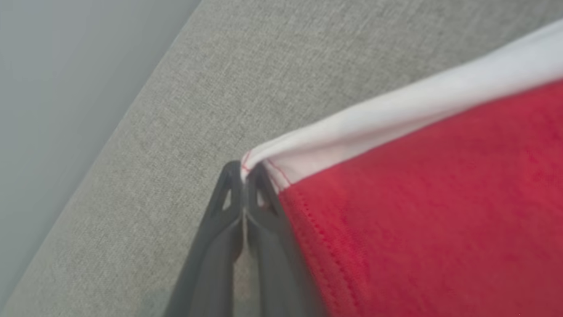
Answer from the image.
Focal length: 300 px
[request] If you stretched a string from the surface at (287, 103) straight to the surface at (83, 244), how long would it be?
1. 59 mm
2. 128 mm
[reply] 2. 128 mm
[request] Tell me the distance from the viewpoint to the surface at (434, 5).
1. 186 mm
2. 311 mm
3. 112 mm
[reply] 3. 112 mm
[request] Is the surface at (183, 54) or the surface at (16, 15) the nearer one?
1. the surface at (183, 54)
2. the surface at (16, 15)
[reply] 1. the surface at (183, 54)
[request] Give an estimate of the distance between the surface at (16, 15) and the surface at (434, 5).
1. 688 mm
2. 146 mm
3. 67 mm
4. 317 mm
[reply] 4. 317 mm
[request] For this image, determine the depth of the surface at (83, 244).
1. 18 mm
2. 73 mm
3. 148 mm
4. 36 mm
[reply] 3. 148 mm
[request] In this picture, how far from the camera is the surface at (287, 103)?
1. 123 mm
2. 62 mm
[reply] 1. 123 mm
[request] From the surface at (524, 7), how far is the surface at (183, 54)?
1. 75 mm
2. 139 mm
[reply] 2. 139 mm
